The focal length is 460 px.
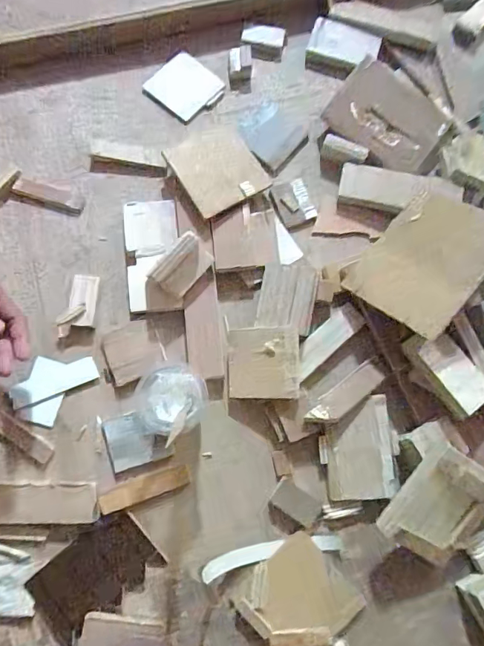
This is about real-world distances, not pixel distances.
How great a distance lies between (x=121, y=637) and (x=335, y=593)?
241mm

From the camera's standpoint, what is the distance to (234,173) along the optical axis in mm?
587

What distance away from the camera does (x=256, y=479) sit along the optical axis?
53.5 cm

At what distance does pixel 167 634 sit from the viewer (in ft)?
1.660

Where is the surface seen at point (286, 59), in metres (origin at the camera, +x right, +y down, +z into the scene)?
(0.065, -0.382, 0.667)

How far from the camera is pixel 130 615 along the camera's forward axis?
50.7cm

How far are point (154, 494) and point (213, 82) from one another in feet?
1.837

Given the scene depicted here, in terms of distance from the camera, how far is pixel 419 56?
0.643m

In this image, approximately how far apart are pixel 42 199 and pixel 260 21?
41.3 cm

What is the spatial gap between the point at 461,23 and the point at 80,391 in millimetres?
738

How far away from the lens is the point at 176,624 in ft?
1.670

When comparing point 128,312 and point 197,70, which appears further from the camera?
point 197,70

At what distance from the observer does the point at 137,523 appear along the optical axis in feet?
1.717

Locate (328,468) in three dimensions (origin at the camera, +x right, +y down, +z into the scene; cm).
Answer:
(10.0, 16.8, 53.1)

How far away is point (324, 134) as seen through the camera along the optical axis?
2.057ft

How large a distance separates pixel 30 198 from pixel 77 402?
0.918 feet

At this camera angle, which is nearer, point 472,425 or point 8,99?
point 472,425

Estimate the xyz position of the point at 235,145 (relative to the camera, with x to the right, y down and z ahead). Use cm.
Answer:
(-0.8, -23.6, 60.9)

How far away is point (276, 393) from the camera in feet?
1.730

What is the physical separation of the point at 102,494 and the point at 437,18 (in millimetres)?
783

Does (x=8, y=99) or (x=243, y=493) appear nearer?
(x=243, y=493)
